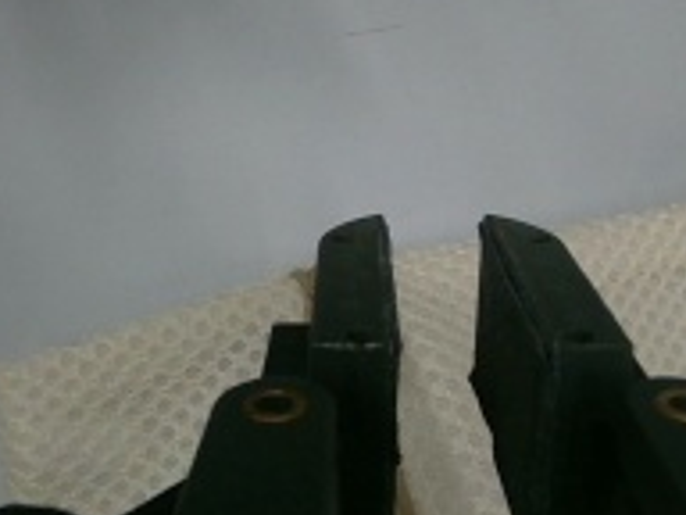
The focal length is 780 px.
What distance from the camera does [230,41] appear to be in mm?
185

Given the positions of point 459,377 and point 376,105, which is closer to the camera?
point 459,377

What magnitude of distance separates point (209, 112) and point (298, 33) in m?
0.030

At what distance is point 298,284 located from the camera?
0.517 ft

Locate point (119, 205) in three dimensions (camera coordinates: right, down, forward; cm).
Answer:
(-4.9, -1.1, 17.1)

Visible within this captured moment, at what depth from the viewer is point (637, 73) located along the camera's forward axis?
186 millimetres

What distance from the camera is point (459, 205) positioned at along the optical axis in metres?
0.173

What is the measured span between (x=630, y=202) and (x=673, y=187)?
0.45 inches

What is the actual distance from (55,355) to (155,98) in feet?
0.208

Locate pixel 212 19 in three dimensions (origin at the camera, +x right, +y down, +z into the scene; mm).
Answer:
(-31, -58, 187)

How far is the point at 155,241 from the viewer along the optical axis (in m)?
0.168

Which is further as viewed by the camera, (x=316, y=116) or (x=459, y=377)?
(x=316, y=116)

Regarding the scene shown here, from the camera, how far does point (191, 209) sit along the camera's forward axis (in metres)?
0.171

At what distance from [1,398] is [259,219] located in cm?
6.2

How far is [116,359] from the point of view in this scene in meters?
0.153

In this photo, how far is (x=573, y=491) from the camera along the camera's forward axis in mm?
73

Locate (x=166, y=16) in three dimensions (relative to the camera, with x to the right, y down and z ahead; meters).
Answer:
(-0.043, -0.059, 0.188)

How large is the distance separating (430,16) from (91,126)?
0.280 ft

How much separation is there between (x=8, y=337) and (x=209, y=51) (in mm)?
78

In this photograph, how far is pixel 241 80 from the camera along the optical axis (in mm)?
182
